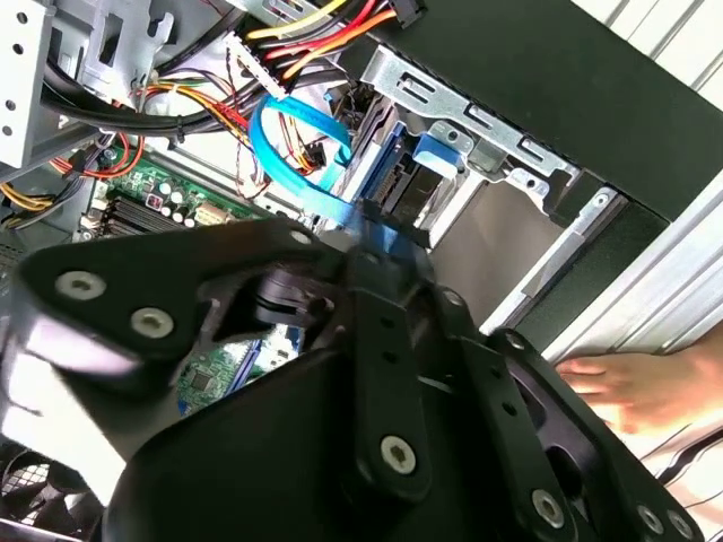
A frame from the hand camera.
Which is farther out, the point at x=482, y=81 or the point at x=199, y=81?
the point at x=199, y=81
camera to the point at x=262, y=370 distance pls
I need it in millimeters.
409 mm
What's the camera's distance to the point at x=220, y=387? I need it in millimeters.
423 mm
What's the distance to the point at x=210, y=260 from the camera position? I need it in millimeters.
88 mm
